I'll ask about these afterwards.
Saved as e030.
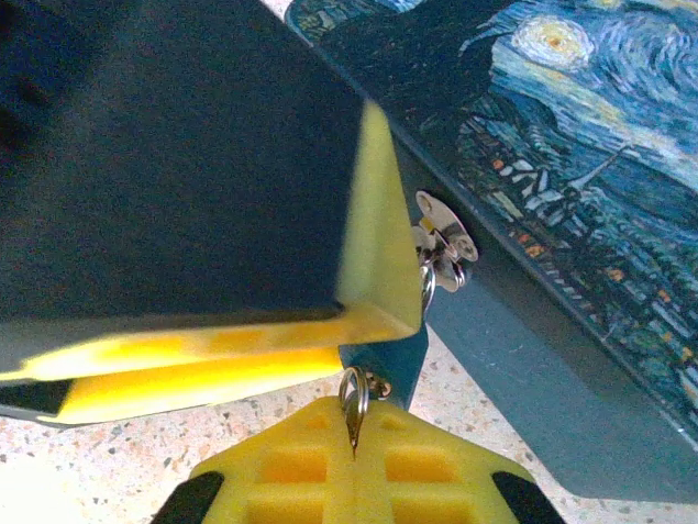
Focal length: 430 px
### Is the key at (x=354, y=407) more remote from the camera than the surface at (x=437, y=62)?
no

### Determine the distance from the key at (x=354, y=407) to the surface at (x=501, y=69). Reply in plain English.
From the key at (x=354, y=407) to the surface at (x=501, y=69) it is 97 millimeters.

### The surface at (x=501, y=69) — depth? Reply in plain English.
From where the picture was taken, the surface at (x=501, y=69) is about 117 millimeters away.

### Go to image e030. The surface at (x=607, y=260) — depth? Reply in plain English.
From where the picture was taken, the surface at (x=607, y=260) is about 90 millimeters away.

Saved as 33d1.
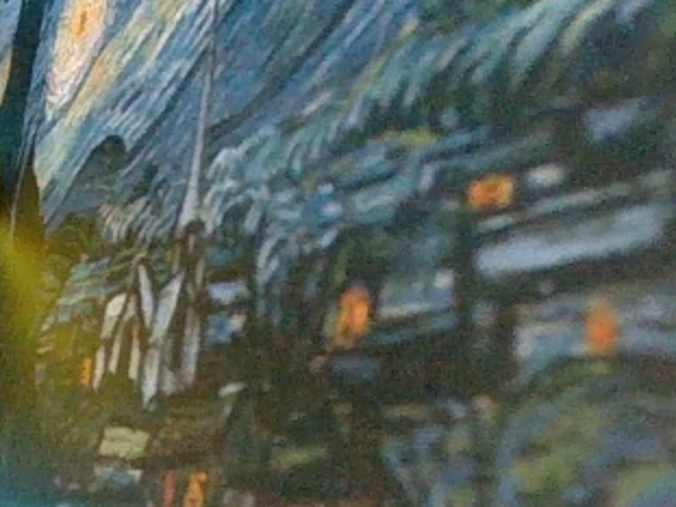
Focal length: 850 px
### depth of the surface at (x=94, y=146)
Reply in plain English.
Looking through the camera, the surface at (x=94, y=146) is about 93 millimeters away.

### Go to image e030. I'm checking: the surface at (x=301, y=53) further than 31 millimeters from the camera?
yes

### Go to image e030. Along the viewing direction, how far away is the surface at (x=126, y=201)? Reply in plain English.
From where the picture was taken, the surface at (x=126, y=201) is about 44 millimeters away.

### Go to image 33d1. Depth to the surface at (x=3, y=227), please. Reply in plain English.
The distance between the lens and the surface at (x=3, y=227) is 113 millimeters.

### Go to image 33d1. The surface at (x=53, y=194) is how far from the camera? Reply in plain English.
The distance from the camera to the surface at (x=53, y=194) is 100 millimeters.

